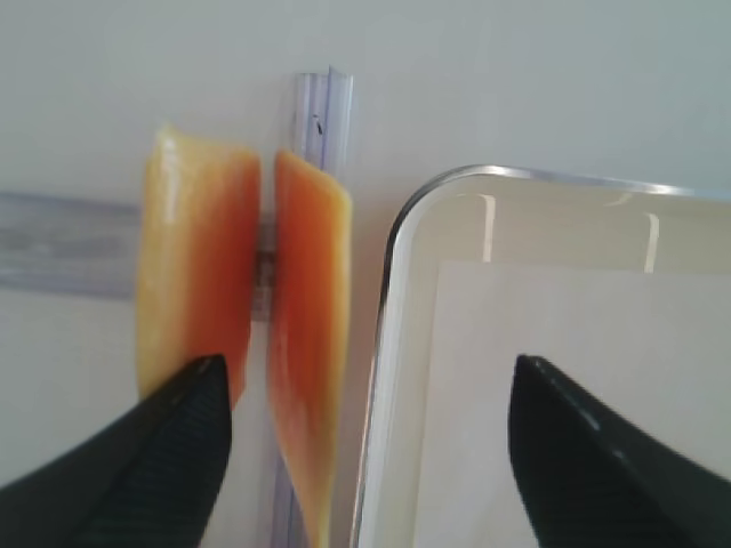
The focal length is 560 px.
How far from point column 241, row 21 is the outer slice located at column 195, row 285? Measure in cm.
10.9 cm or so.
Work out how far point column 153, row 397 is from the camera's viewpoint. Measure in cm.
I'd say 9.6 cm.
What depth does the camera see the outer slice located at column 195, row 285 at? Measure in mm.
It's roughly 117 mm from the lens.
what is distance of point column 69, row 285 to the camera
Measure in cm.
Somewhere near 20.4 cm.
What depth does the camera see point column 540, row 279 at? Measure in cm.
Around 20.7 cm.
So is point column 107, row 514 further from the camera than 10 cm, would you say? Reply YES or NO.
NO.
